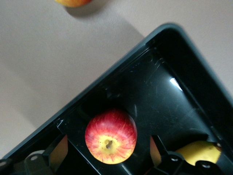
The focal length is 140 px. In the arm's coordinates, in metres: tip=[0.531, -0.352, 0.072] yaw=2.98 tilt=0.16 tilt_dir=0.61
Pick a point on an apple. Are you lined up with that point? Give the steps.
Apple: at (111, 136)
Going straight down, the gripper lands at: (110, 136)
Error right in the image: about 0.001 m
Error up in the image: about 0.000 m
Image right, in the arm's axes = (cos(yaw), sin(yaw)) = (cos(2.98), sin(2.98)) = (-0.987, 0.161)
Image up, in the arm's axes = (-sin(yaw), cos(yaw)) = (-0.161, -0.987)
Move = error right * image right + error up * image up = 0.001 * (-0.987, 0.161) + 0.000 * (-0.161, -0.987) = (-0.001, 0.000) m
New position = tip + move = (0.531, -0.352) + (-0.001, 0.000) = (0.530, -0.352) m
Length of the move = sqrt((-0.001)^2 + 0.000^2) = 0.001 m
Lined up (within 0.02 m)? 0.001 < 0.02, so yes
